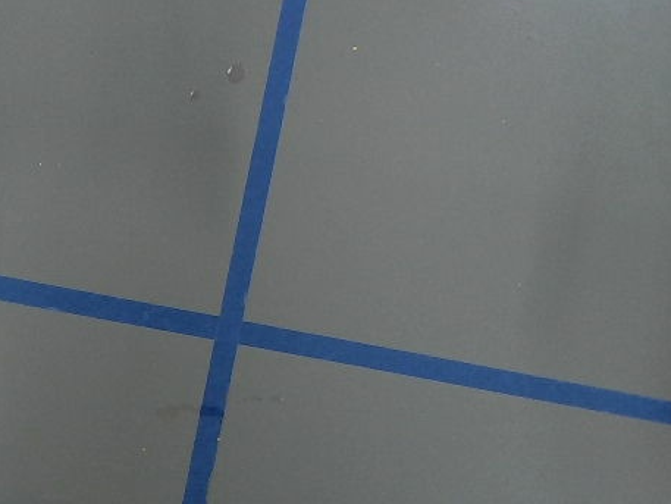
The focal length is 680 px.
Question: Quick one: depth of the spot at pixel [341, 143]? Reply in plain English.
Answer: About 29.6 centimetres.

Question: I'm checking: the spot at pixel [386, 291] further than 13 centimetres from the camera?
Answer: Yes.

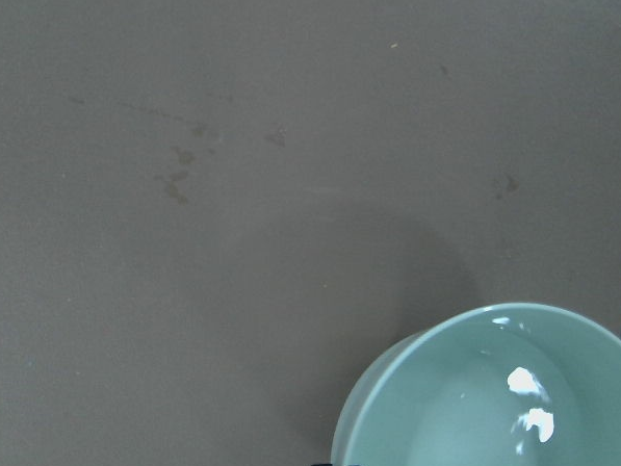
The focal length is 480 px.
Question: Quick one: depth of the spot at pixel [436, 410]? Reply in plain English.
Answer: About 20.1 centimetres.

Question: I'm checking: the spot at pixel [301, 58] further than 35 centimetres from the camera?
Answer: No.

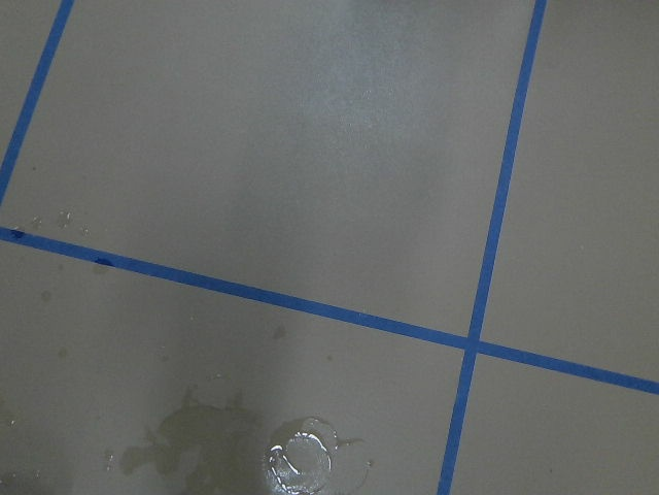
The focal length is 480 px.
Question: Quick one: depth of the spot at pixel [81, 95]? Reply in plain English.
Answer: About 39.4 centimetres.

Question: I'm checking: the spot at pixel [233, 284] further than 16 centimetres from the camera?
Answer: Yes.

